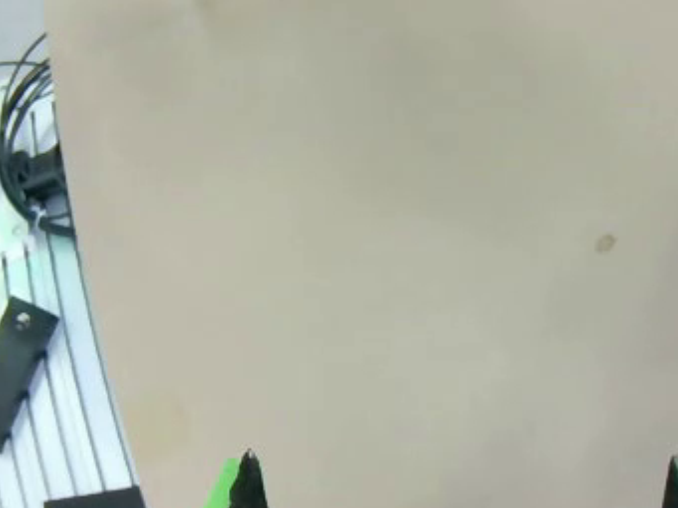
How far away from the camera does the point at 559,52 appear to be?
1.777 ft

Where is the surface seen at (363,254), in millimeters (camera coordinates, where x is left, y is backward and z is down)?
(-17, -502, 0)

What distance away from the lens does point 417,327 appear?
474mm

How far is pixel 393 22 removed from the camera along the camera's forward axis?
1.905 ft

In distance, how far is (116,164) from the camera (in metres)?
0.574

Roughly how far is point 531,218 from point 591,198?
46 millimetres

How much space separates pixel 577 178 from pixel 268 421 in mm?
273

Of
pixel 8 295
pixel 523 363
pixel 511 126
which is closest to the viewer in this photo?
pixel 523 363

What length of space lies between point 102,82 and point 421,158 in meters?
0.298

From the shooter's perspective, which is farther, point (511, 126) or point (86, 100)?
point (86, 100)

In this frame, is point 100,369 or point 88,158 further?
point 100,369

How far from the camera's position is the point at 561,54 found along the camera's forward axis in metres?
0.541

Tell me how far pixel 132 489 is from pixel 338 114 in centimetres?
36.5

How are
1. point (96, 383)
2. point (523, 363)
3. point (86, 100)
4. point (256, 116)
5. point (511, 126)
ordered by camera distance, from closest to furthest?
point (523, 363) → point (511, 126) → point (256, 116) → point (86, 100) → point (96, 383)

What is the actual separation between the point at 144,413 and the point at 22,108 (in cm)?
44.5

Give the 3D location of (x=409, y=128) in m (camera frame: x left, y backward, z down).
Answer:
(-0.052, -0.537, -0.094)

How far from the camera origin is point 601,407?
431 mm

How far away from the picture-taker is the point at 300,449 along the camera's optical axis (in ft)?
1.498

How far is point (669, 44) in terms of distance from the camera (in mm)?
528

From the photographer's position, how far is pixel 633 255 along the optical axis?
1.530 feet

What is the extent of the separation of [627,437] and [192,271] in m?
0.320

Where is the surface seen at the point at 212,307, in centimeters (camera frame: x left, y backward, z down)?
(9.0, -50.8, 3.8)

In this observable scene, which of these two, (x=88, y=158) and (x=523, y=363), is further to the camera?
(x=88, y=158)
